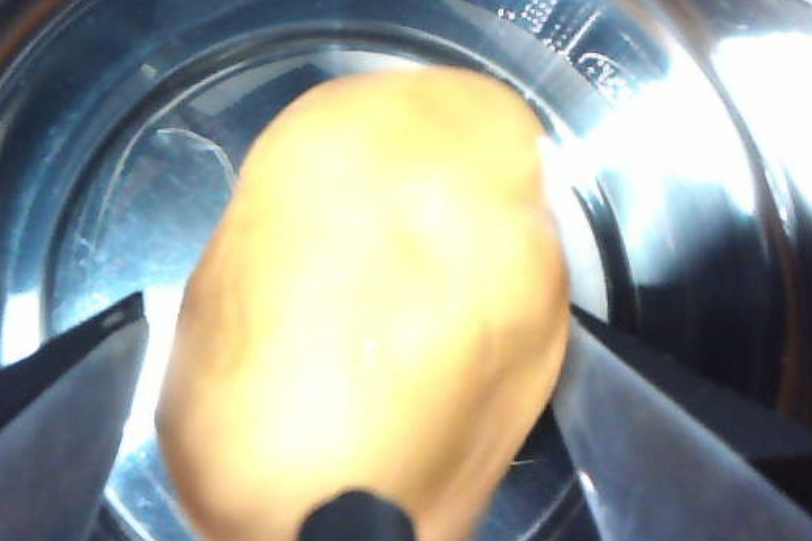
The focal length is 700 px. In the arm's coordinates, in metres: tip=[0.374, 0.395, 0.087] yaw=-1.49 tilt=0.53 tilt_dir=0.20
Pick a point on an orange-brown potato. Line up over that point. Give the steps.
Orange-brown potato: at (373, 286)
Spot straight below the gripper: (345, 309)
Gap right in the image ≈ 0.005 m
Gap up in the image ≈ 0.005 m
Image right, in the arm's axes = (cos(yaw), sin(yaw)) = (cos(-1.49), sin(-1.49)) = (0.081, -0.997)
Image up, in the arm's axes = (-sin(yaw), cos(yaw)) = (0.997, 0.081)
Move = gap right × image right + gap up × image up = 0.005 × (0.081, -0.997) + 0.005 × (0.997, 0.081) = (0.005, -0.005) m
Goal = tip + move = (0.374, 0.395) + (0.005, -0.005) = (0.379, 0.390) m
Distance to move = √(0.005² + (-0.005)²) = 0.007 m
Lined up before the move (within 0.02 m)? 0.007 < 0.02, so yes
